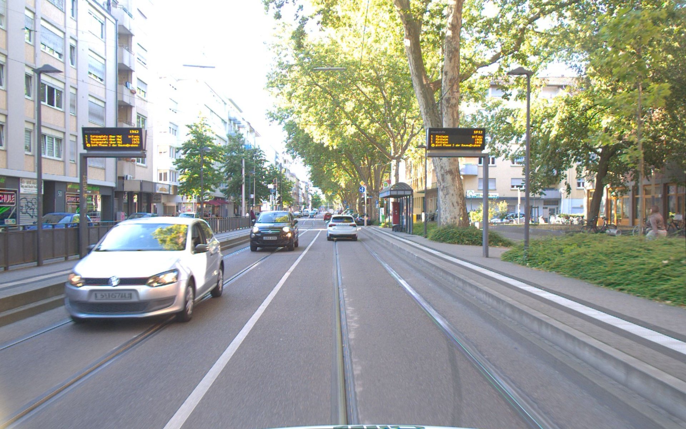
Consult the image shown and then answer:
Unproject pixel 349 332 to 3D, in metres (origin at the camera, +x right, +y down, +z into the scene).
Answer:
(0.01, 1.51, 7.53)

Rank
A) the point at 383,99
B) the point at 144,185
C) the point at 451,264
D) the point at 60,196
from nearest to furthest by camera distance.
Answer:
1. the point at 451,264
2. the point at 60,196
3. the point at 144,185
4. the point at 383,99

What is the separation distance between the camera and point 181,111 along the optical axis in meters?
71.0

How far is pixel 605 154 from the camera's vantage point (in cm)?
3482

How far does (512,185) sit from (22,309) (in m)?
72.4

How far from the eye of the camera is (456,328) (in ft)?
26.0

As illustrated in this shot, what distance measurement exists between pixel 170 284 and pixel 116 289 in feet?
2.37

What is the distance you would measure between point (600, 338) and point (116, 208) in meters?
42.3

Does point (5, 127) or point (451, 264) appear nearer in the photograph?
point (451, 264)

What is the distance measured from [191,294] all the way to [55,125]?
2962cm

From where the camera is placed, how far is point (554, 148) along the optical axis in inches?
1209

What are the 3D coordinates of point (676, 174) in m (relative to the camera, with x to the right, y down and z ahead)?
(21.06, -2.23, 37.04)

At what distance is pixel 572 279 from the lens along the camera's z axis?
1066 centimetres

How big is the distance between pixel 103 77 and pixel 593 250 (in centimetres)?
3760

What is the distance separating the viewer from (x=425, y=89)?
83.2 ft

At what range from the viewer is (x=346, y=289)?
1171 cm

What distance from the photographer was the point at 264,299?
10175 millimetres

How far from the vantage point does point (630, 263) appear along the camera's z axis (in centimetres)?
967

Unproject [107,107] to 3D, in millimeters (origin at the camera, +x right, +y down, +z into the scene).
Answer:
(-17047, -6951, 40737)

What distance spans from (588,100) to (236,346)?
2804cm

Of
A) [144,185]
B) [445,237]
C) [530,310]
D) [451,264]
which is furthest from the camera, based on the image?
[144,185]

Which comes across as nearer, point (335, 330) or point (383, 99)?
point (335, 330)

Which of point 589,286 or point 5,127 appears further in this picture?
point 5,127
